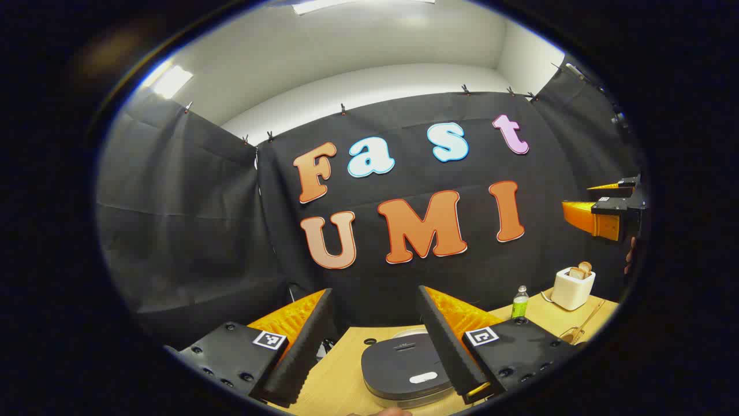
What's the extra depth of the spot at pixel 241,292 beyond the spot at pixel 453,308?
Roughly 0.525 m.
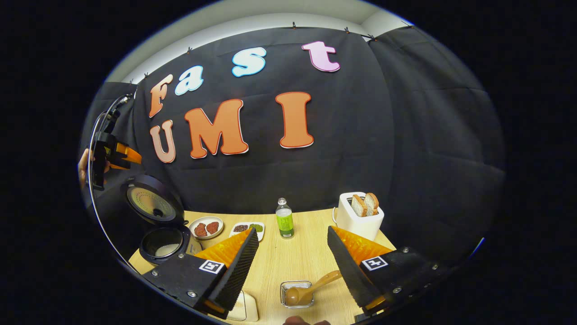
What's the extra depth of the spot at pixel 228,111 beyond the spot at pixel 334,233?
Roughly 0.513 m.
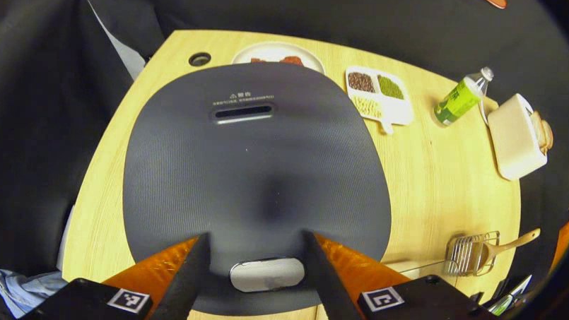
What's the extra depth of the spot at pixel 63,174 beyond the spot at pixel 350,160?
Roughly 0.424 m.
